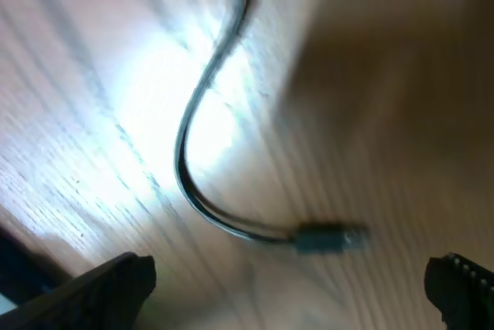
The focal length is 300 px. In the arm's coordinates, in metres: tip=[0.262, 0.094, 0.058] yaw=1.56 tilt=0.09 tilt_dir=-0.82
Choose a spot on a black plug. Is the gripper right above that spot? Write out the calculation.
Black plug: at (321, 237)
Going straight down, the gripper lands at: (299, 163)
Error right in the image ~ 0.014 m
Error up in the image ~ -0.047 m
Image right, in the arm's axes = (cos(yaw), sin(yaw)) = (cos(1.56), sin(1.56)) = (0.011, 1.000)
Image up, in the arm's axes = (-sin(yaw), cos(yaw)) = (-1.000, 0.011)
Move = error right * image right + error up * image up = 0.014 * (0.011, 1.000) + (-0.047) * (-1.000, 0.011) = (0.047, 0.013) m
Target = tip + move = (0.262, 0.094) + (0.047, 0.013) = (0.309, 0.107) m
Distance to move = sqrt(0.047**2 + 0.013**2) = 0.049 m
Lined up (within 0.02 m)? 0.049 >= 0.02, so no
